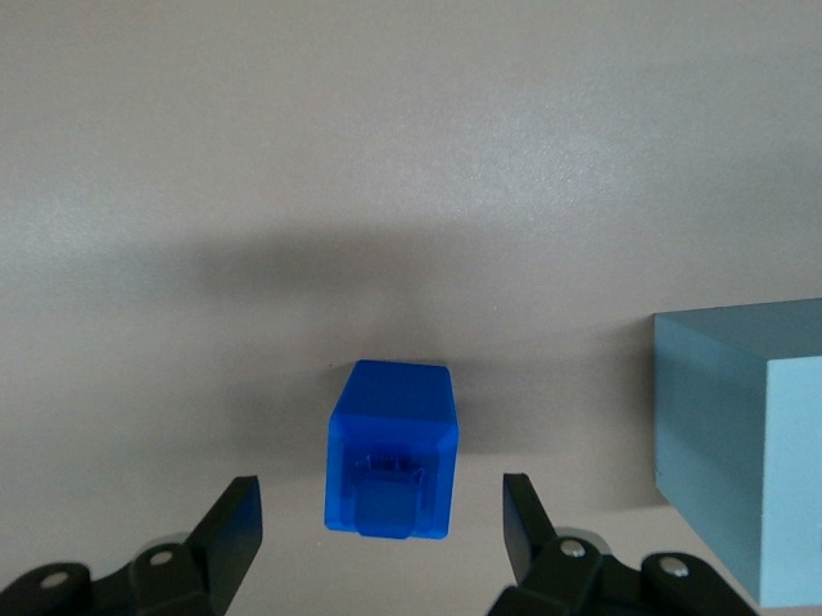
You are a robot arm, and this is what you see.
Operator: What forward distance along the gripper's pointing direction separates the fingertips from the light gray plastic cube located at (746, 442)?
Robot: about 0.016 m
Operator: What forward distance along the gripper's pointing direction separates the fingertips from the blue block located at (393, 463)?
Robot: about 0.015 m
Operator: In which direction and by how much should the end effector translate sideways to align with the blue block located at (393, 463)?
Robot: 0.002 m right
